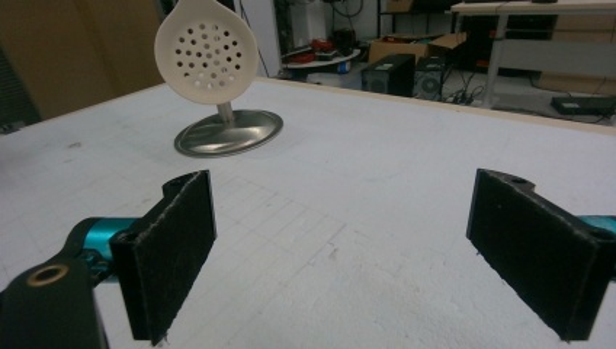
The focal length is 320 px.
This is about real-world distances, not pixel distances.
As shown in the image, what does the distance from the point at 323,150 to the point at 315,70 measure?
9.193ft

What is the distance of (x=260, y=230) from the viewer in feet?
0.83

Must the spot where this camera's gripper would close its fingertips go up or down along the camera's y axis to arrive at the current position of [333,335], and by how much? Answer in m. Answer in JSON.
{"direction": "down", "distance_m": 0.083}

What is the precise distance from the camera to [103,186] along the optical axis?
343 millimetres

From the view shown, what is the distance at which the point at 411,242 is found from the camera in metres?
0.23

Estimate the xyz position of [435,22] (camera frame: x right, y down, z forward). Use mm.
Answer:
(1205, -1432, 2971)

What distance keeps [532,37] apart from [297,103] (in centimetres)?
188.6

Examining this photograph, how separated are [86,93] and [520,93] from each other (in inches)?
104.45

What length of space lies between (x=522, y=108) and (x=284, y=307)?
2173 millimetres

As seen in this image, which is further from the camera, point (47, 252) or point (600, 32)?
point (600, 32)

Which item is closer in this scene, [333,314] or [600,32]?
[333,314]

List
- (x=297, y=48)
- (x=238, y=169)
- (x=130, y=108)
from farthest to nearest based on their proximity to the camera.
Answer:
(x=297, y=48) → (x=130, y=108) → (x=238, y=169)

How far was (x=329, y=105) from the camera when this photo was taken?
1.570 ft

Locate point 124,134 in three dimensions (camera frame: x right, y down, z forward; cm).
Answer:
(-27.4, -5.9, 46.9)

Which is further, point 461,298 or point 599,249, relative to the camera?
point 461,298

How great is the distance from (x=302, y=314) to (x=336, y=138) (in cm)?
23.3

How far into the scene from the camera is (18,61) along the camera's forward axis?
4.989ft

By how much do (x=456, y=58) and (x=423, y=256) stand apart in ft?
8.77

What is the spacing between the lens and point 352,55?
10.033 feet

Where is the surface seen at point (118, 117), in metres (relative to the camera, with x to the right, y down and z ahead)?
(-0.327, -0.098, 0.542)

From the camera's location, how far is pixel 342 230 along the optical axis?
24.5 centimetres

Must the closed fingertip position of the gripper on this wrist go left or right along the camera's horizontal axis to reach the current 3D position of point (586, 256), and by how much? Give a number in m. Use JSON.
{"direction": "right", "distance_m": 0.043}

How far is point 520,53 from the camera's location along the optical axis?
1659mm

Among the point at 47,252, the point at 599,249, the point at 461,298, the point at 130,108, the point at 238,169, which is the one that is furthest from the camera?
the point at 130,108

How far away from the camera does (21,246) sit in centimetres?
27.0

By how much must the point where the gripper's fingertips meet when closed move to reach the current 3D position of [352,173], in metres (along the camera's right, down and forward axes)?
(0.035, -0.007, 0.200)

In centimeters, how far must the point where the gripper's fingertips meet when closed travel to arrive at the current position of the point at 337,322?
10.5
